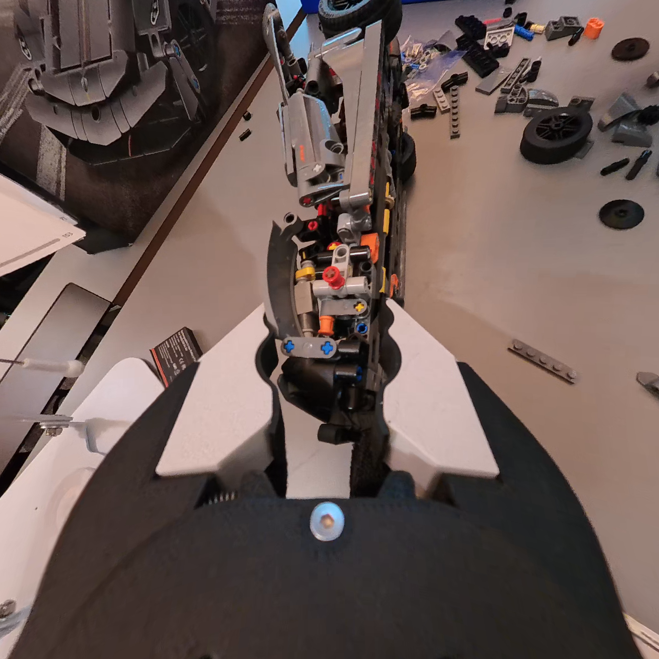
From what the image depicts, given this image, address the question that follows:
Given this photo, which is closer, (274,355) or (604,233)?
(274,355)

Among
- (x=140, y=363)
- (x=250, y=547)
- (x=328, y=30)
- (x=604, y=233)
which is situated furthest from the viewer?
(x=140, y=363)

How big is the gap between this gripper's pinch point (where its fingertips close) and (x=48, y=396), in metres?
0.342

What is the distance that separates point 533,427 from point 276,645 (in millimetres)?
189

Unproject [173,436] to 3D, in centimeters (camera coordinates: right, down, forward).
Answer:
(-3.8, 2.6, 6.8)

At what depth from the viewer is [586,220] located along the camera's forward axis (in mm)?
200

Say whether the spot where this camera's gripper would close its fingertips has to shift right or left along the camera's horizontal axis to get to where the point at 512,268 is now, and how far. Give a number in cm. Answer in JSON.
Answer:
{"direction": "right", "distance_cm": 13.5}

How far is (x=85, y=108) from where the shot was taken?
0.847 ft

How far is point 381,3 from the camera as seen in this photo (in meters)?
0.150

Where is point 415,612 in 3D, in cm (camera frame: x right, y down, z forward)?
(1.2, 4.0, 4.0)

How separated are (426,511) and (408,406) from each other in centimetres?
2.8

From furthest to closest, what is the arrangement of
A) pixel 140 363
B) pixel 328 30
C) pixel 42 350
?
pixel 42 350 > pixel 140 363 > pixel 328 30

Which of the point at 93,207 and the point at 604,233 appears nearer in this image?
the point at 604,233

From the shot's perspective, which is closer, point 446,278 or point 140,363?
point 446,278

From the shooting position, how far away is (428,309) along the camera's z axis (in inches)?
8.35

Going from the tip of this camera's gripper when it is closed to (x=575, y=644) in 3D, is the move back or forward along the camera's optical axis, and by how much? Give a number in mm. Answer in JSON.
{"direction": "back", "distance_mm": 115}

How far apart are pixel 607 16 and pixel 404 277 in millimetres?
309

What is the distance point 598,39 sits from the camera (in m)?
0.246

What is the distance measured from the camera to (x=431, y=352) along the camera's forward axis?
9.5cm

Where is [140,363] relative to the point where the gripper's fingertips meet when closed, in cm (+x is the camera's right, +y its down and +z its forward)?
(-18.3, 4.9, 11.7)

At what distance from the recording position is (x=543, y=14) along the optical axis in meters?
0.273

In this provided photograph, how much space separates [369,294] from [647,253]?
0.671 ft

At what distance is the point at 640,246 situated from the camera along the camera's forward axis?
18.5 centimetres

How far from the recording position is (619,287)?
181 mm

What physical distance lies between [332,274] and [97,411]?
0.287 metres

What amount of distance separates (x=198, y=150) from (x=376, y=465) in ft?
1.392

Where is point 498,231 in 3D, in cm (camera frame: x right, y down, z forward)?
(13.2, -7.6, 21.6)
